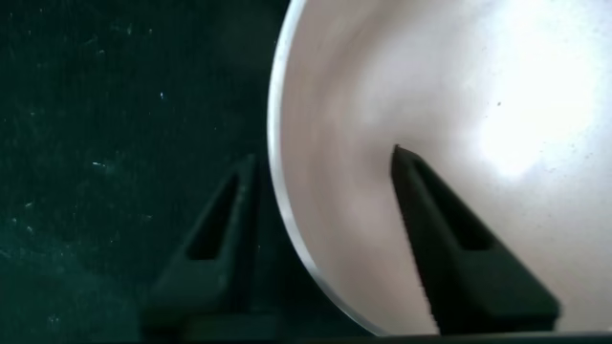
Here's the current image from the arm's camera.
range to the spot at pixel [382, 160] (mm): 139
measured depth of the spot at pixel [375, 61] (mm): 126
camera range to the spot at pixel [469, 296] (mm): 71
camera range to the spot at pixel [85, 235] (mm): 146
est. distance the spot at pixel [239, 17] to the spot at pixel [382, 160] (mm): 86
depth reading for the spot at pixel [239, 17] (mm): 125
